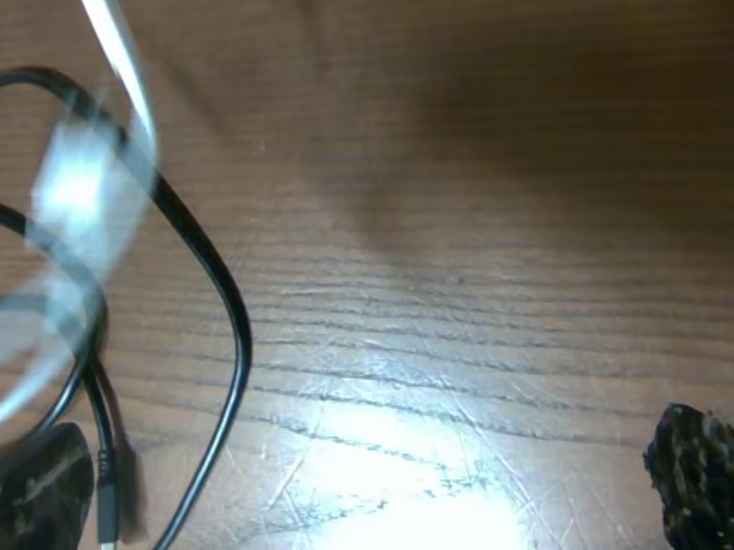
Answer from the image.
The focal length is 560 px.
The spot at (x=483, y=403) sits 0.170 meters from the camera.
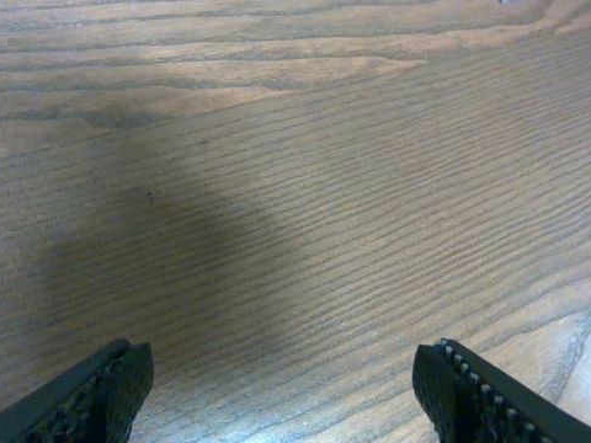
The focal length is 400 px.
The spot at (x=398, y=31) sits 0.266 meters from the camera.
